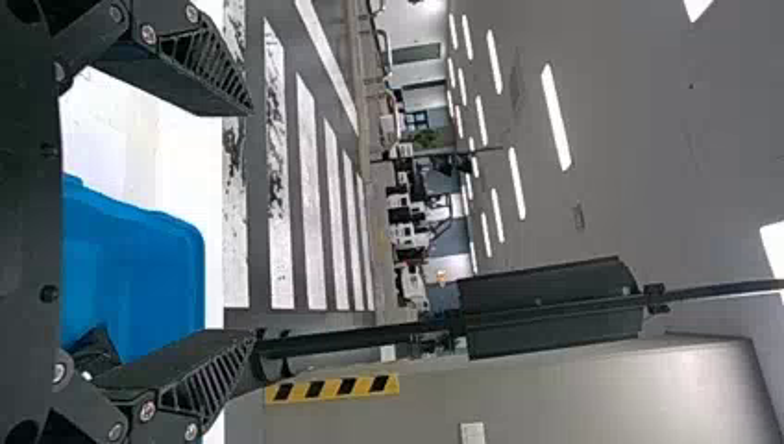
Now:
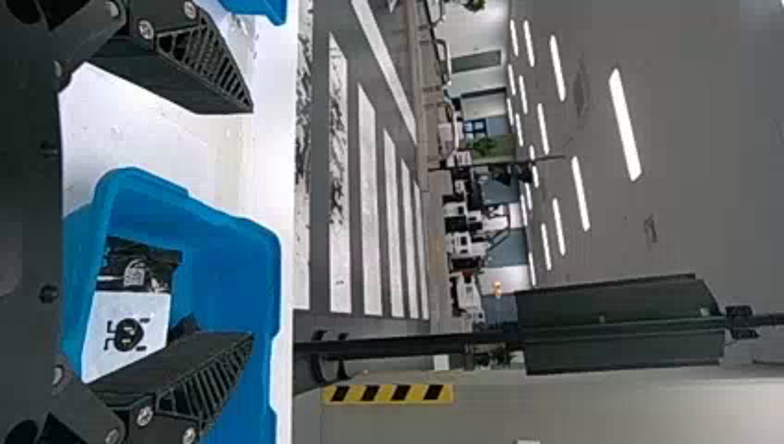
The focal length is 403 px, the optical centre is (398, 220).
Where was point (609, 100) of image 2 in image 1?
[541, 93]
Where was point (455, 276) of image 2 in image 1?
[400, 267]
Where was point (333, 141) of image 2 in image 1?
[271, 132]
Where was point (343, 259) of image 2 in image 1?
[283, 254]
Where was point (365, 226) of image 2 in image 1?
[306, 219]
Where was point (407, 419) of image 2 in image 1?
[354, 412]
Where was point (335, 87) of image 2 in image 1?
[271, 76]
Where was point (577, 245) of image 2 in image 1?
[515, 232]
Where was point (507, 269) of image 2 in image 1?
[450, 257]
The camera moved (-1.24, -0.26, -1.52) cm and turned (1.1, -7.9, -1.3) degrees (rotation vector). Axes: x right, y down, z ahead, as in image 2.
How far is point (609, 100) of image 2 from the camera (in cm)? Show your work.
Match in image 1: (541, 93)
Lens distortion: small
With the camera's turn undone = (541, 93) rotated by (-1.1, 7.9, 1.3) degrees = (609, 98)
Disparity in y = 98 − 100 = -2 px, too small to triangulate
Depth ≈ 487.9 cm
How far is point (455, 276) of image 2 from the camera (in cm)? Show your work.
Match in image 1: (400, 267)
Lens distortion: small
With the camera's turn undone = (400, 267) rotated by (-1.1, 7.9, 1.3) degrees = (455, 276)
Disparity in x = 455 − 455 = 0 px, too small to triangulate
Depth ≈ 946.9 cm
